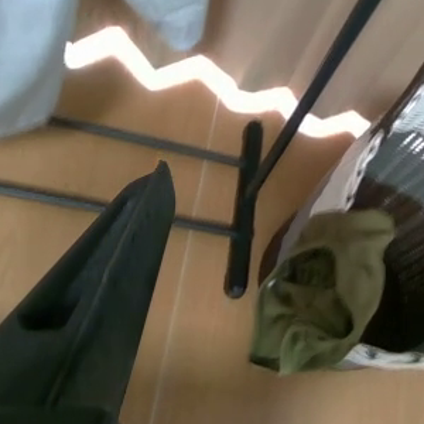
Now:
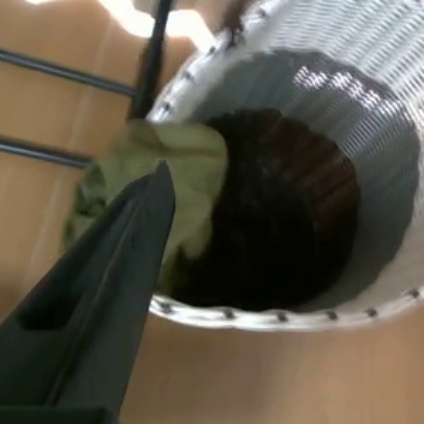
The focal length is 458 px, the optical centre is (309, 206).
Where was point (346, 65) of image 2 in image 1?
out of view
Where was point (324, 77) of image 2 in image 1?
[418, 148]
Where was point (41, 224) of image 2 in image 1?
[177, 280]
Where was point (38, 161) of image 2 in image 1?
[171, 226]
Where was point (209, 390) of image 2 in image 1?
out of view
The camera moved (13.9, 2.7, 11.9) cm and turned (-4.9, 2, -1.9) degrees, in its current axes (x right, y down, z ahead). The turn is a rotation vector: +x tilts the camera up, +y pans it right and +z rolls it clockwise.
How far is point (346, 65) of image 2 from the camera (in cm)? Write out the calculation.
In image 1: out of view, so can't triangulate
Estimated depth ~ 65.4 cm
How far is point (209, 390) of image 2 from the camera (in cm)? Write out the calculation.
In image 1: out of view, so can't triangulate
Estimated depth ~ 70.5 cm
